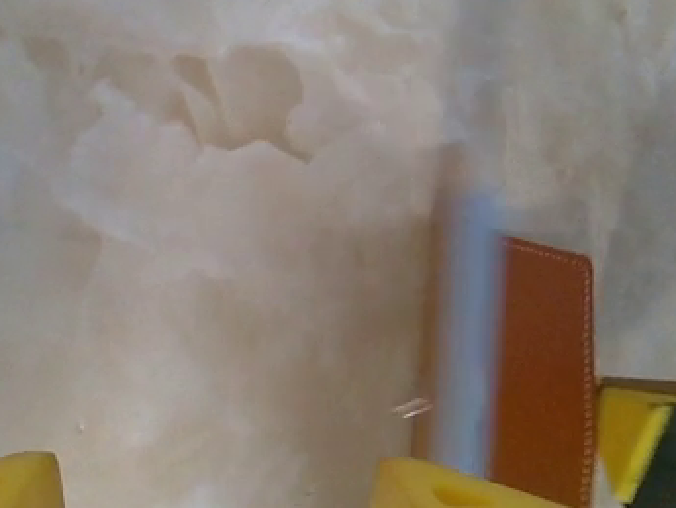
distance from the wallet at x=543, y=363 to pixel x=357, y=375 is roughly eight centimetres
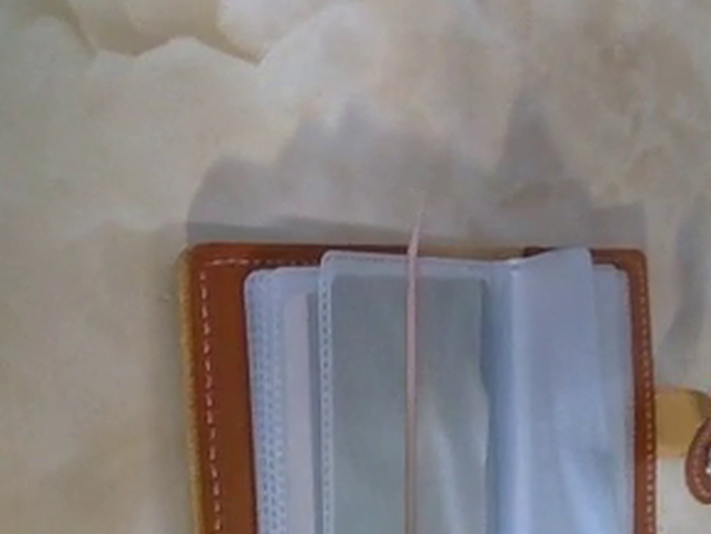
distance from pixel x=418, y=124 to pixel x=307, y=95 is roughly three centimetres
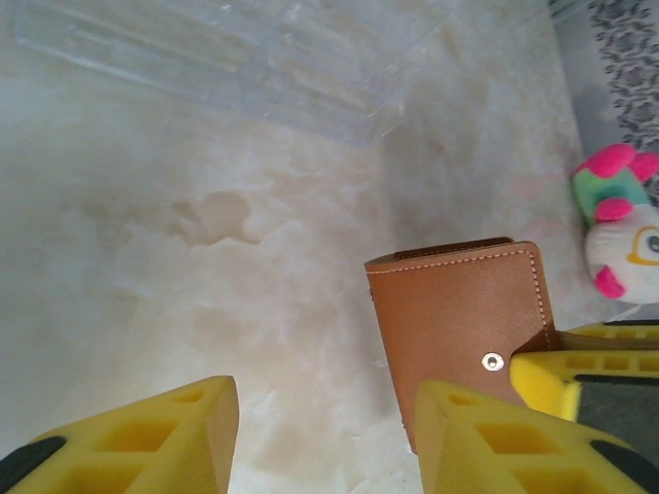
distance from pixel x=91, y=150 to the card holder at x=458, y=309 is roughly seventeen centimetres
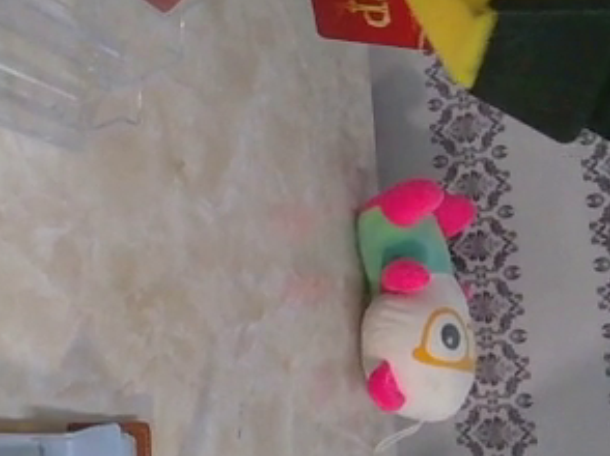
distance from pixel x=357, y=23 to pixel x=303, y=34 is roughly thirty-nine centimetres
